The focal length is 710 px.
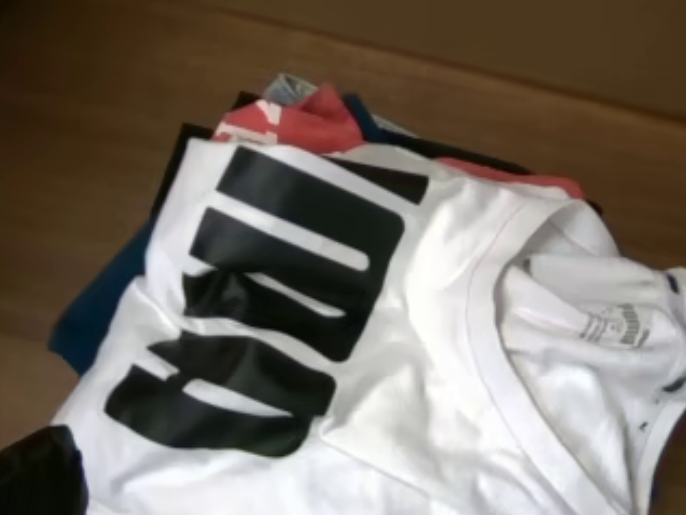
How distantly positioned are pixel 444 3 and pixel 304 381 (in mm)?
288

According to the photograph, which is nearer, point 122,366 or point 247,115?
point 122,366

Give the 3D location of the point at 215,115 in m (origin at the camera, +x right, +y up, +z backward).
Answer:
(-0.091, 0.104, -0.522)

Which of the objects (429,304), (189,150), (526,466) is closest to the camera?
(526,466)

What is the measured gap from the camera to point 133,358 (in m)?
0.297

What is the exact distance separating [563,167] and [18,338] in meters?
0.375

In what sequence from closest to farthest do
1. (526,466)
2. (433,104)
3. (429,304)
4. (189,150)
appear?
(526,466), (429,304), (189,150), (433,104)

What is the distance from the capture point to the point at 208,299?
0.977 feet

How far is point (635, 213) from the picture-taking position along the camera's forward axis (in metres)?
0.452

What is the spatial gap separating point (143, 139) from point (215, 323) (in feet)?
0.895

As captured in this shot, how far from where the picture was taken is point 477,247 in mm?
301

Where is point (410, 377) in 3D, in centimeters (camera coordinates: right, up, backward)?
(2.8, -4.8, -28.5)

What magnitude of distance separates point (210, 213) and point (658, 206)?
0.306 m

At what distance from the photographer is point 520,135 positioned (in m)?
0.483

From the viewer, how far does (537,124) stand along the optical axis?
1.590 ft

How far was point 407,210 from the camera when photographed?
0.309 meters

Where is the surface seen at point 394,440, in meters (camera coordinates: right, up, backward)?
(0.021, -0.070, -0.275)

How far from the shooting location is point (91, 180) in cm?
51.4

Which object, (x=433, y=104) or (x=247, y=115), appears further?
(x=433, y=104)

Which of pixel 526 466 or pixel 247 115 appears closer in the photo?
pixel 526 466

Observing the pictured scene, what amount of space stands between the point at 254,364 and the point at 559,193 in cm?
16.3

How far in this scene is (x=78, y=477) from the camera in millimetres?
103

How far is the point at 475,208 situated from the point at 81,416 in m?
0.184
